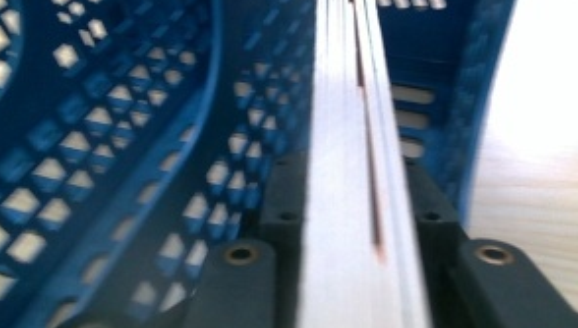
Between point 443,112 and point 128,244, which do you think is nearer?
point 128,244

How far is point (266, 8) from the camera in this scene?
0.555 ft

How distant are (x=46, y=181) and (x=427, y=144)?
198 mm

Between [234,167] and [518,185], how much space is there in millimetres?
155

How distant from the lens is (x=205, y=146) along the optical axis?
148mm

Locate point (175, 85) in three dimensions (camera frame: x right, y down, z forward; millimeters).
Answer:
(-72, -50, 275)

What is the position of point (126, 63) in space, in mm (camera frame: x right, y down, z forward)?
(-85, -53, 227)

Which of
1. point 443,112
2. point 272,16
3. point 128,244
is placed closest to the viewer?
point 128,244

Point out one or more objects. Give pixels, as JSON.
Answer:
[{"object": "book", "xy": [354, 171]}]

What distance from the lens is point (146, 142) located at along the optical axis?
0.255 metres

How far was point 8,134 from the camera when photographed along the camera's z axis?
17.1 centimetres

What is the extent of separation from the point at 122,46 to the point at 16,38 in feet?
0.197

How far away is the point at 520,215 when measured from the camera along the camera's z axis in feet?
0.701

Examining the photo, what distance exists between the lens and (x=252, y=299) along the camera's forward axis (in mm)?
61

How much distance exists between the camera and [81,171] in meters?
0.218

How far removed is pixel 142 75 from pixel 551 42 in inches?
11.50

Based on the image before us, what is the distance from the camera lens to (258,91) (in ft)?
0.592

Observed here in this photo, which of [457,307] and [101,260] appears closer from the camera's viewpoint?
[457,307]
